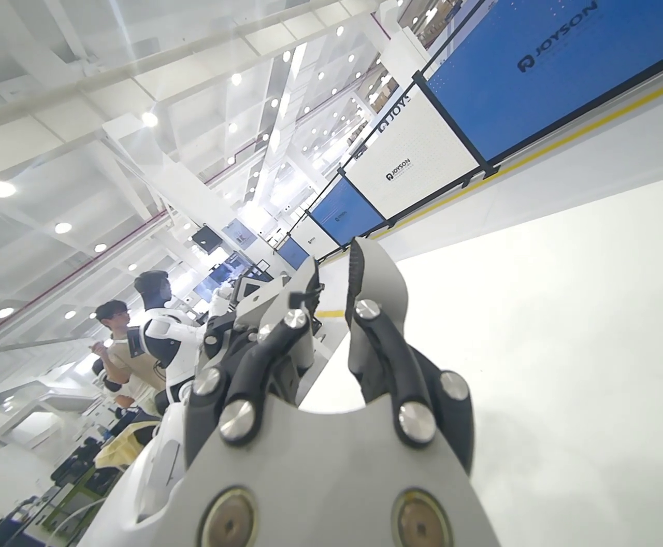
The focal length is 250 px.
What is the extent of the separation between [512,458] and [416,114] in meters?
2.59

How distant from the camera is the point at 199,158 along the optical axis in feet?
21.59

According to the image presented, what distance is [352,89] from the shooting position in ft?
23.82

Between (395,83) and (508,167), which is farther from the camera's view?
(395,83)

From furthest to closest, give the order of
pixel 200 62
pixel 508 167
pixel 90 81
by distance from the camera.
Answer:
pixel 200 62
pixel 90 81
pixel 508 167

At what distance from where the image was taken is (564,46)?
1472 mm

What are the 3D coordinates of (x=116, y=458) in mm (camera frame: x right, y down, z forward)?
(-2193, 1964, 2277)

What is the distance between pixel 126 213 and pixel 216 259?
277.4 centimetres

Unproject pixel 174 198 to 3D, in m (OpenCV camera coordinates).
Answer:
(-3.691, -1.455, 5.291)

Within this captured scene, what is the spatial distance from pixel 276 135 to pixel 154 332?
22.953 feet

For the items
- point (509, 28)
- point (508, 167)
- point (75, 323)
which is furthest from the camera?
point (75, 323)

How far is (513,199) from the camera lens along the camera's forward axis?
1.66 metres

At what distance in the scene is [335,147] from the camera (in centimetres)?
727.3

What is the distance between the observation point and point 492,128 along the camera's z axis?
196.5 cm

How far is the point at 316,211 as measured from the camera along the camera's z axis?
399.9 centimetres

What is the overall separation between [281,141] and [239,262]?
4052 mm

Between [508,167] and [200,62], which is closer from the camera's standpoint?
[508,167]

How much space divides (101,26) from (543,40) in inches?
249.12

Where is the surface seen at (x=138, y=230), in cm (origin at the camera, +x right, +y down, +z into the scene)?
(-553.8, -87.5, 645.3)

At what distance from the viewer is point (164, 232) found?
6682 mm

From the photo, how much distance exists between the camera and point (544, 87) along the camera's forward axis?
164.5 centimetres

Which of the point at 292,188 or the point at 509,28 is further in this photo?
the point at 292,188

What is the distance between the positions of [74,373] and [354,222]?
25.980 feet
